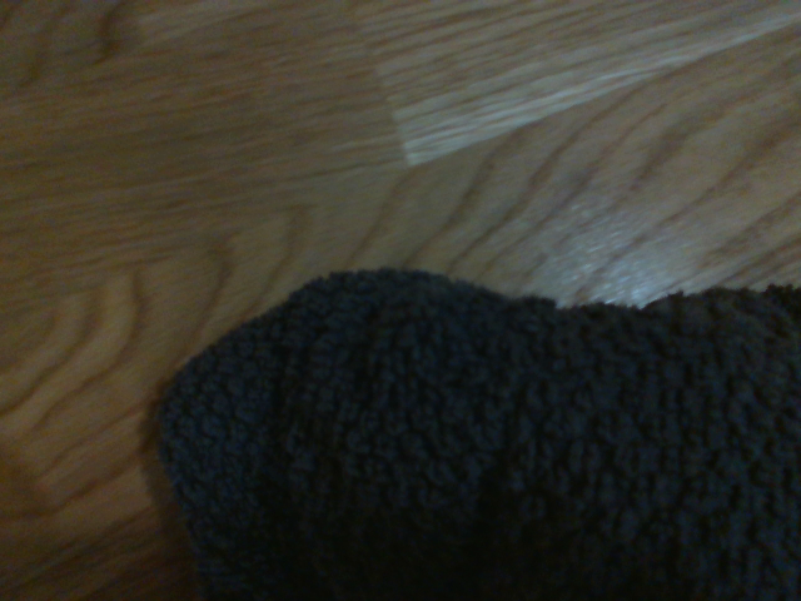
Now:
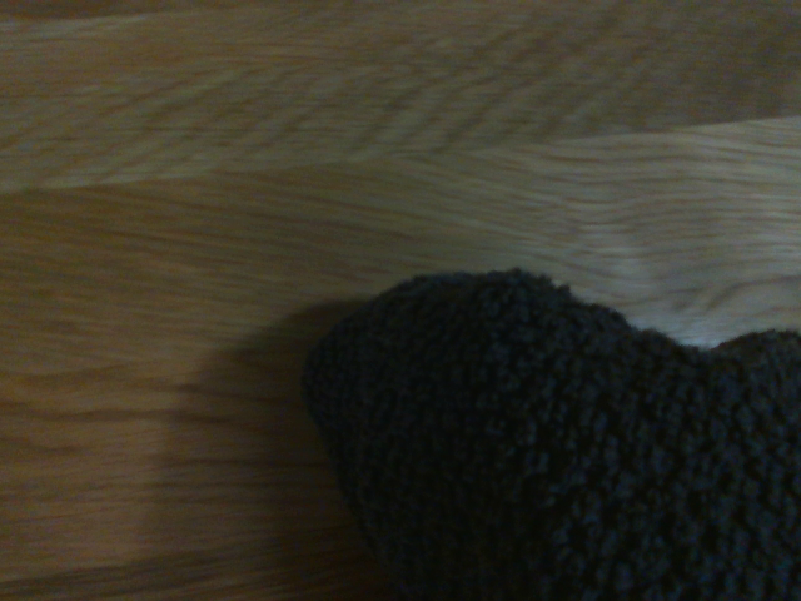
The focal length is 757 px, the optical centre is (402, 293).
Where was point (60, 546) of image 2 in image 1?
out of view
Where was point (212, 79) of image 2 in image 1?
out of view
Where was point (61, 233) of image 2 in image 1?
out of view
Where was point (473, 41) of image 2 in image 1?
out of view
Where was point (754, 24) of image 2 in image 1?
out of view
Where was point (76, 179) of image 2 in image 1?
out of view
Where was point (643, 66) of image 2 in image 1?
out of view
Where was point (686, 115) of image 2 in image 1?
out of view
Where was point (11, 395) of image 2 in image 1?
out of view
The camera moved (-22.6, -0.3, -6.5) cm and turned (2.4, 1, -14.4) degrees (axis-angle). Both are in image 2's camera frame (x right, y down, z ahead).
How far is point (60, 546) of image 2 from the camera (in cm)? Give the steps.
Match in image 1: out of view, so can't triangulate
Estimated depth ≈ 18.1 cm
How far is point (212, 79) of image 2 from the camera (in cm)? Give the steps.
Match in image 1: out of view, so can't triangulate
Estimated depth ≈ 20.8 cm
